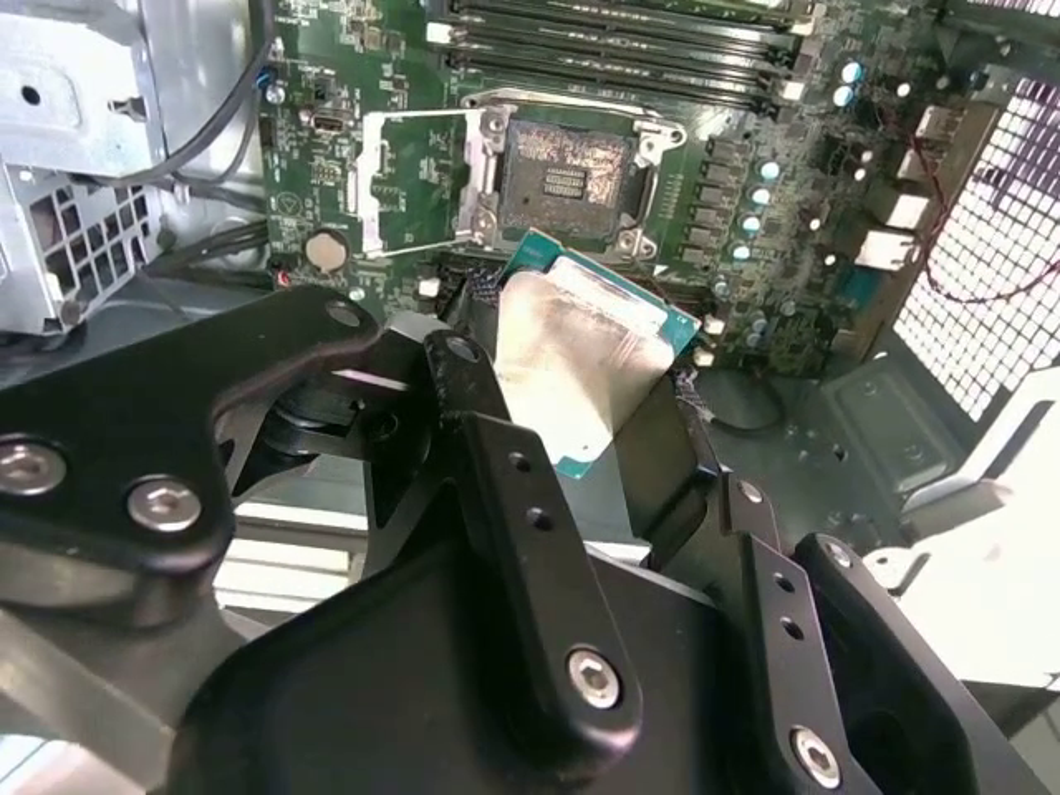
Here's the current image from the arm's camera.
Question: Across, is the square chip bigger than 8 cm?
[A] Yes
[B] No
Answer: B

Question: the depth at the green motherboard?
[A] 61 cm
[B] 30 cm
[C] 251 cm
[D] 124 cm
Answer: B

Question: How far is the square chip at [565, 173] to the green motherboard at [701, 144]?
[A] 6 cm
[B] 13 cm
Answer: A

